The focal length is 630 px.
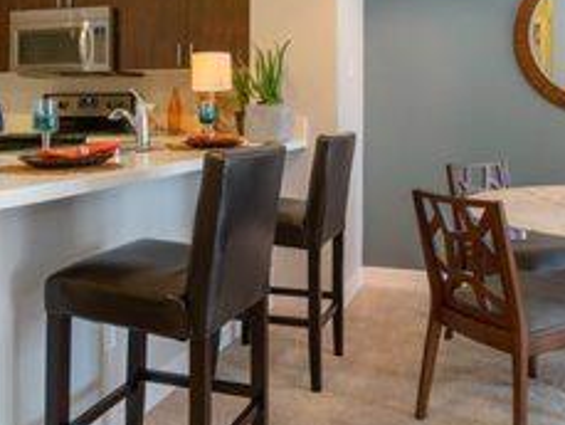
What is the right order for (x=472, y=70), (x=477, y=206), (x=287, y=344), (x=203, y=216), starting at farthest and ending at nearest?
1. (x=472, y=70)
2. (x=287, y=344)
3. (x=477, y=206)
4. (x=203, y=216)

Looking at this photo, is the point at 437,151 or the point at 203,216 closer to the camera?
the point at 203,216

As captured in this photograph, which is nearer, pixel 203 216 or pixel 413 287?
pixel 203 216

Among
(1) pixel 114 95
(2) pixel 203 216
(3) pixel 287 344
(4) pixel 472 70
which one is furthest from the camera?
(1) pixel 114 95

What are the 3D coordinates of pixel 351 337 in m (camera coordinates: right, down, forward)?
(0.34, 0.57, 3.16)

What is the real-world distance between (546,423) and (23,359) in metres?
1.74

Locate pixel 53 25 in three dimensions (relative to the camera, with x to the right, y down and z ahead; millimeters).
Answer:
(-1520, -1250, 4107)

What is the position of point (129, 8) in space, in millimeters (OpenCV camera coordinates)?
(-997, -1340, 4006)

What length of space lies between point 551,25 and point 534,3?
16cm

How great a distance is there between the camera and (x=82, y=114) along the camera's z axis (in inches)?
173

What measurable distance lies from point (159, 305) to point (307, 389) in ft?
4.00

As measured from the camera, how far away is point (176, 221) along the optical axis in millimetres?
2628

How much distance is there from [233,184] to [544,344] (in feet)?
3.74

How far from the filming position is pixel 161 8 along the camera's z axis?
3935mm

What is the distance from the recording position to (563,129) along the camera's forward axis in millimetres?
3572

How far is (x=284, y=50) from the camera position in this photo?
3.43m

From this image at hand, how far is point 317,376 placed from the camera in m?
2.59

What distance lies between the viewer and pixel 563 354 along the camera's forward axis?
2965 mm

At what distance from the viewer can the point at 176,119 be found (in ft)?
13.8

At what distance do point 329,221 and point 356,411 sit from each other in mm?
703

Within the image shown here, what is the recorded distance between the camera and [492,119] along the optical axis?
3.70 metres

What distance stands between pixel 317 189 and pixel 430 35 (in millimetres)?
1748

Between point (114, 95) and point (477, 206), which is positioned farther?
point (114, 95)
